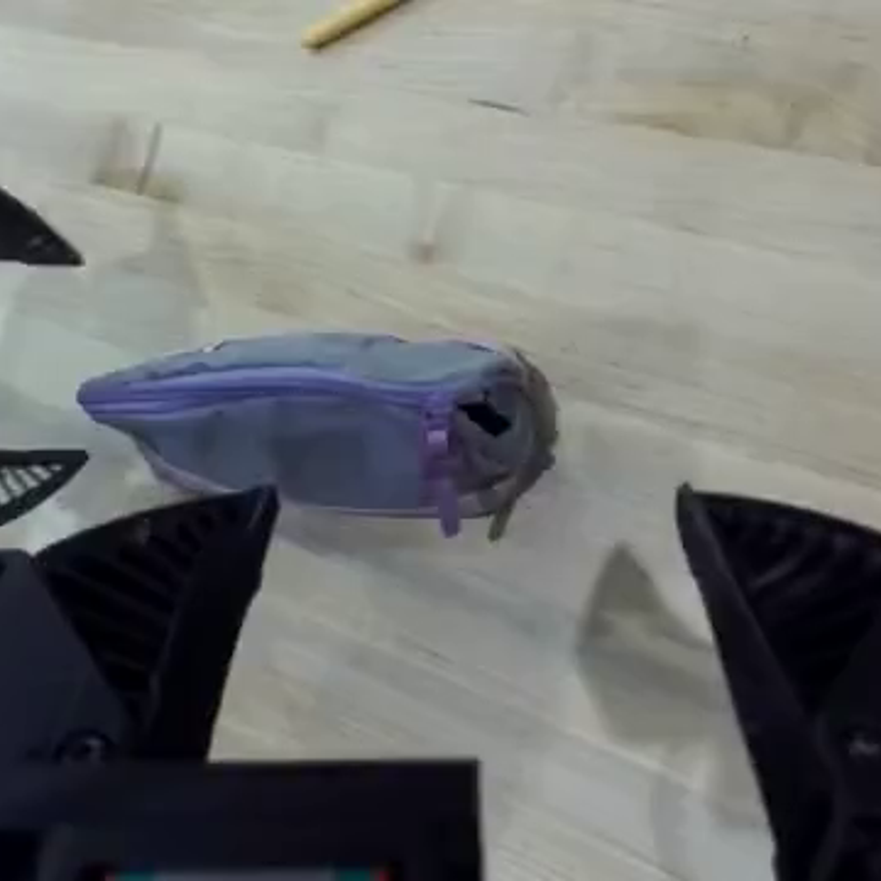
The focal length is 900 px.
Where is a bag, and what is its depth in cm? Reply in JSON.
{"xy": [390, 427], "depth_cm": 37.9}
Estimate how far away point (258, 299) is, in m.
0.502
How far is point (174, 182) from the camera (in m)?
0.537
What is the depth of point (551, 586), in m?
0.418
